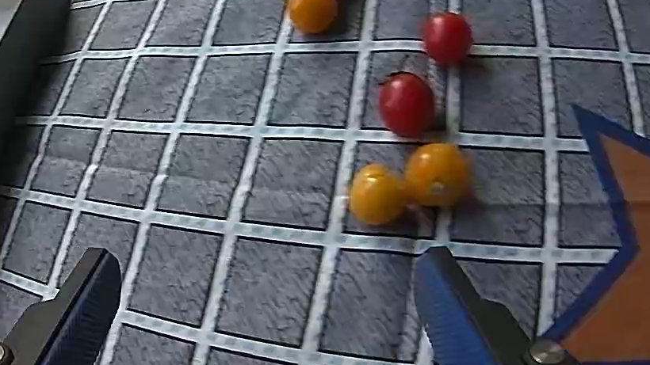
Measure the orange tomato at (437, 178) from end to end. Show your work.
True span ≈ 2.1 cm
Opposite edges: (437, 142), (437, 206)
Span in the image = 206 - 142 = 64 px
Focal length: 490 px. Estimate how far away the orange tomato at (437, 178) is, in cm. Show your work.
Distance from the camera = focal length * true span / span in the image = 490 * 2.1 / 64 = 16.1 cm
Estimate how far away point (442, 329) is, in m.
0.09
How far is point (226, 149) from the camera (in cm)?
20.3
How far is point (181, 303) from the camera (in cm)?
17.5
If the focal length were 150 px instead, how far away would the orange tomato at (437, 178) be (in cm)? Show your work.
Distance from the camera = focal length * true span / span in the image = 150 * 2.1 / 64 = 4.9 cm
